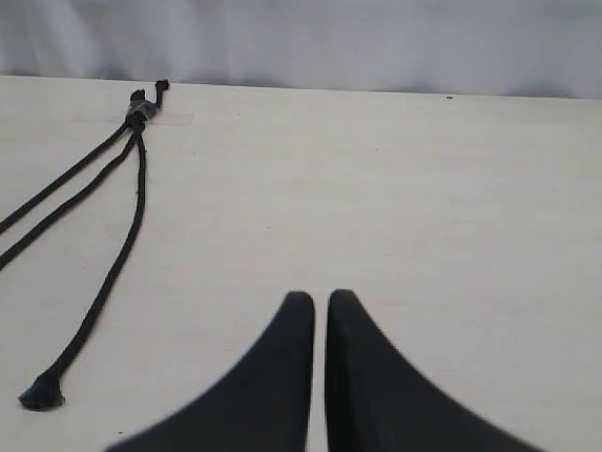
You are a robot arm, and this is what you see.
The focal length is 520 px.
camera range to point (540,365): 338 mm.
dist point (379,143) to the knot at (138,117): 276 mm.
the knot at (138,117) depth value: 591 mm.
